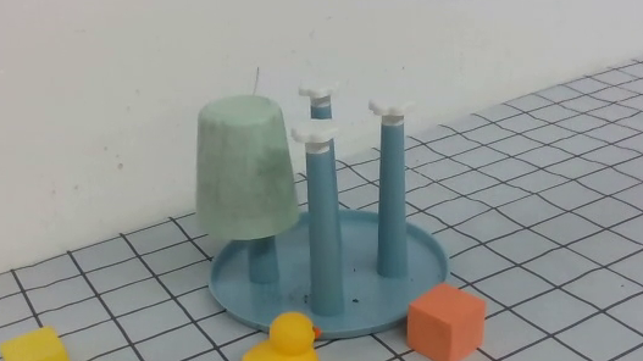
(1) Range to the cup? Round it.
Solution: 53 cm.
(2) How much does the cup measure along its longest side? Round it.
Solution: 10 cm.
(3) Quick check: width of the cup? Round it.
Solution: 7 cm.
